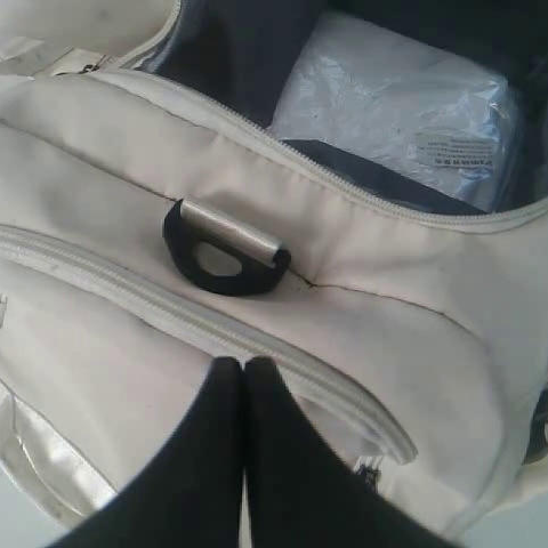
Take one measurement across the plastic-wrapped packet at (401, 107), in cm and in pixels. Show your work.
Real size ≈ 17.0 cm
Endpoints: (293, 69), (514, 147)
Apparent size = √((514 - 293)² + (147 - 69)²) = 234 px
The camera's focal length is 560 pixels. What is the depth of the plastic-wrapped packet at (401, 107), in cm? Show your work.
Distance from the camera = focal length · real size / apparent size = 560 · 17.0 / 234 = 40.7 cm
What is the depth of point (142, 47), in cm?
41.1
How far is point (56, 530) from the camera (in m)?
0.31
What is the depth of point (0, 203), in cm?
19.5
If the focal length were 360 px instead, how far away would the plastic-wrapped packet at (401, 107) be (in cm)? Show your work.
Distance from the camera = focal length · real size / apparent size = 360 · 17.0 / 234 = 26.2 cm
